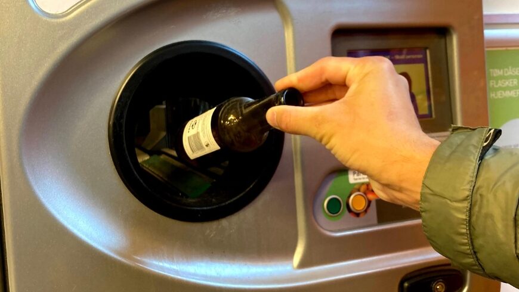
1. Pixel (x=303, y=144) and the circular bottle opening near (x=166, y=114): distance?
~0.192 meters
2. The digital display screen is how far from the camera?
~0.867 meters
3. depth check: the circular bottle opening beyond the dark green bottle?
yes
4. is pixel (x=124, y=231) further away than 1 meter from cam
no
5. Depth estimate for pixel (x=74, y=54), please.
~0.724 meters
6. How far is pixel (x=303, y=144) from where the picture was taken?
~0.806 meters
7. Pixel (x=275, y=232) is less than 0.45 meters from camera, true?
no
